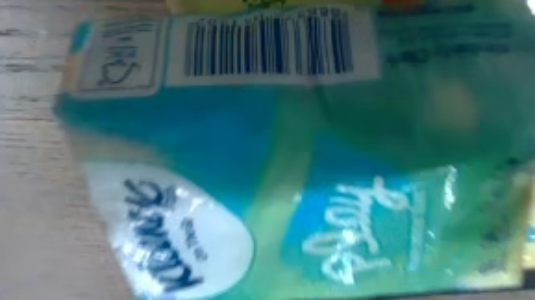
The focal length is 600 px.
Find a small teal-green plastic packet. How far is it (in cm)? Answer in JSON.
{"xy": [311, 139], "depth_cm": 8.4}
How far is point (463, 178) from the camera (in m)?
0.087
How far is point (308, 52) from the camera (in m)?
0.089
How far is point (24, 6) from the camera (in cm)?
13.8
